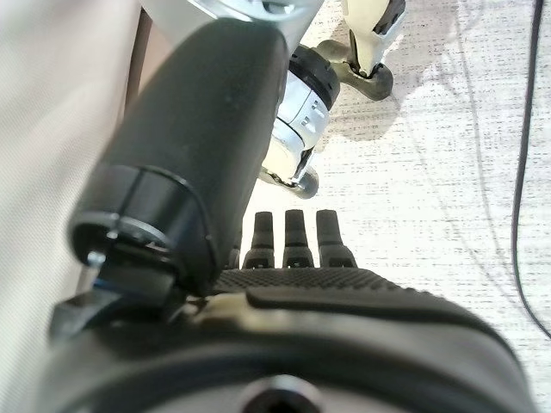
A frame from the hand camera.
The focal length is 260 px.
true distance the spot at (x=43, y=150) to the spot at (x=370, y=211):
560 millimetres
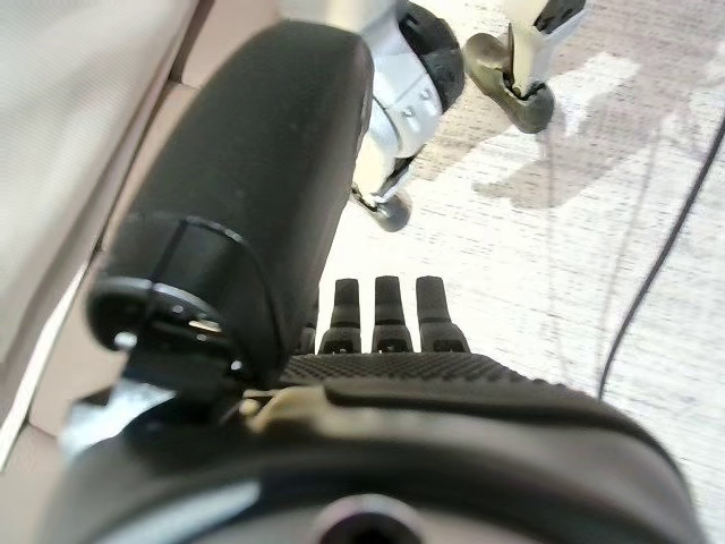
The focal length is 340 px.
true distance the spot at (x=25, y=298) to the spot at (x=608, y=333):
760 millimetres
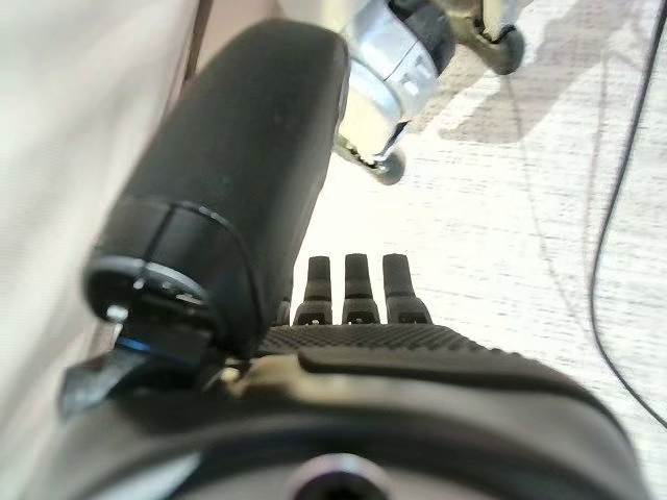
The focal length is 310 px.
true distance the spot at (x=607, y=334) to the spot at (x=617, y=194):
228 millimetres
